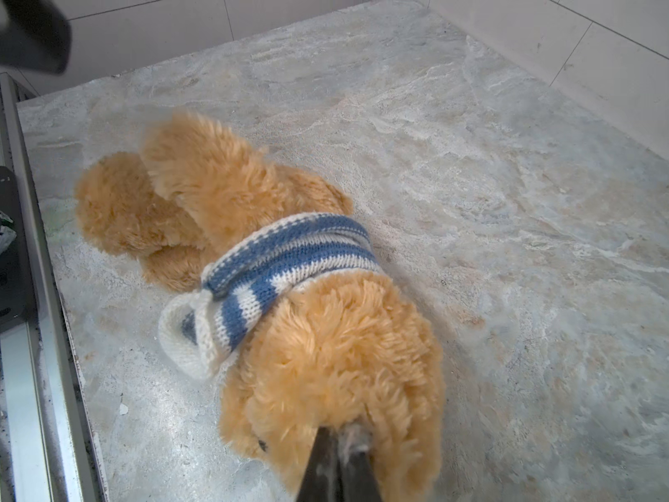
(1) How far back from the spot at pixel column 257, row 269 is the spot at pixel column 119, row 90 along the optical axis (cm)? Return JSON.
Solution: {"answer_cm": 29.9}
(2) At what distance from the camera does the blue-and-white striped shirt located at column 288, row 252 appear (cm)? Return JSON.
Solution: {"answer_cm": 13.0}
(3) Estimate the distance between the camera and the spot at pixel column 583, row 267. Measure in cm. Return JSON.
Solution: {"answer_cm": 30.3}
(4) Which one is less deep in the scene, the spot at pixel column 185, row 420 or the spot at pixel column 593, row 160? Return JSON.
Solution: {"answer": "spot at pixel column 185, row 420"}
